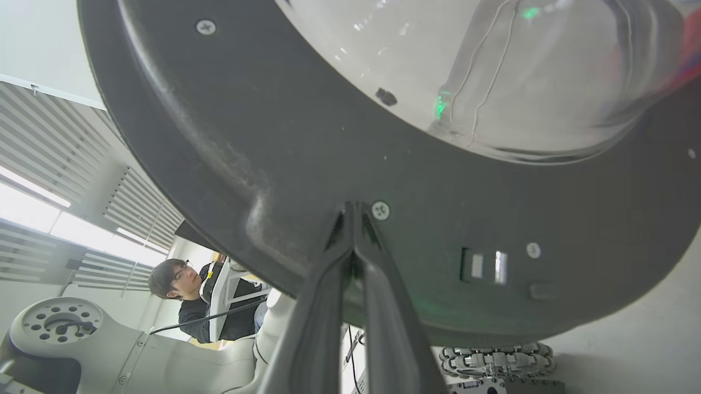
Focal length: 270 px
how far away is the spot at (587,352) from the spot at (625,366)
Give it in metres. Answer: 0.064
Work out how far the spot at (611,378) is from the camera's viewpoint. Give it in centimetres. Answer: 39.8
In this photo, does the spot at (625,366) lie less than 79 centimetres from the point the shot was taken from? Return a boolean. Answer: True
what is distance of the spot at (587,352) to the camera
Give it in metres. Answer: 0.452
